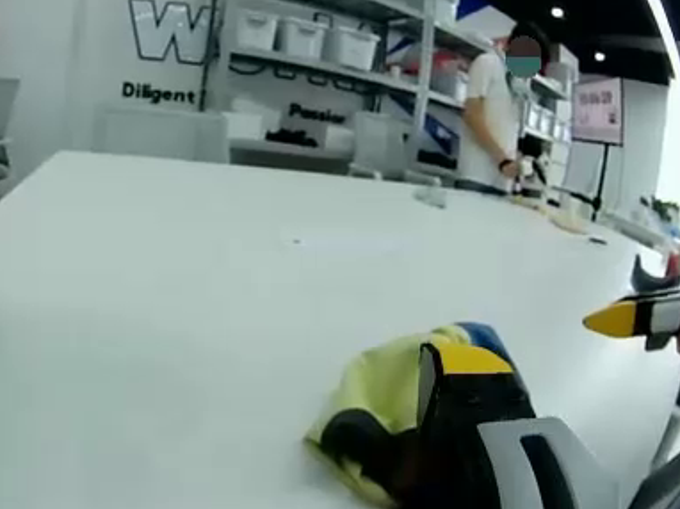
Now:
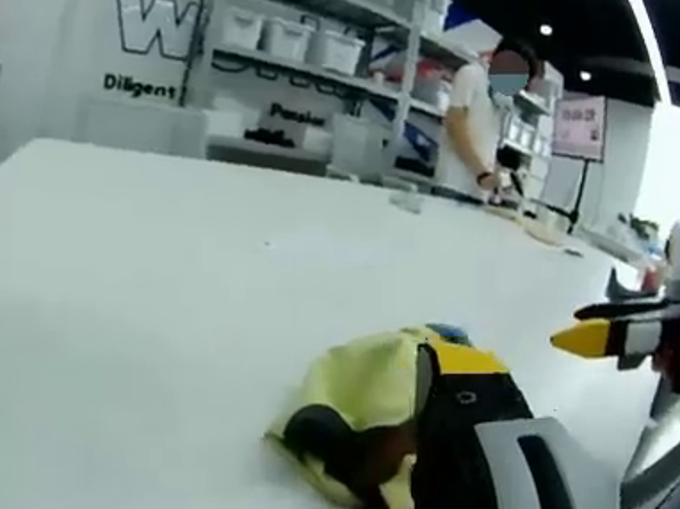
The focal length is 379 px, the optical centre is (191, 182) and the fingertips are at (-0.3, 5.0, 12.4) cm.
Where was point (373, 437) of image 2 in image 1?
[409, 439]
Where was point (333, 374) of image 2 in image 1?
[368, 377]
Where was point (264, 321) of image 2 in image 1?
[297, 326]
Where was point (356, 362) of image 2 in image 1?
[391, 364]
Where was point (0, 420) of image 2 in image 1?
[21, 428]
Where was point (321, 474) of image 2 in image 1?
[358, 477]
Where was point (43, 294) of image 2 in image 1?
[73, 307]
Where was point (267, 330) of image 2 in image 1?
[301, 334]
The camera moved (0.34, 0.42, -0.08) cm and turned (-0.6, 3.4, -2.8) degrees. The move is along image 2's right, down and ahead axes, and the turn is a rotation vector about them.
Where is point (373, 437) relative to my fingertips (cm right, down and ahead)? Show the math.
In image 1: (409, 439)
Lens distortion: too large to triangulate
Estimated depth ≈ 14.8 cm
Right of the camera ≈ 9.6 cm
Down from the camera ≈ 13.4 cm
Offset = (right, down, depth) - fingertips = (9.6, 13.4, 14.8) - (-0.3, 5.0, 12.4) = (9.9, 8.4, 2.4) cm
Is that point where the fingertips would close? no
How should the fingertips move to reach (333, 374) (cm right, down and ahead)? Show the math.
In image 1: (368, 377)
Lens distortion: too large to triangulate
Estimated depth ≈ 22.4 cm
Right of the camera ≈ 9.9 cm
Down from the camera ≈ 13.3 cm
Offset = (right, down, depth) - fingertips = (9.9, 13.3, 22.4) - (-0.3, 5.0, 12.4) = (10.2, 8.3, 10.0) cm
Is that point where the fingertips would close? no
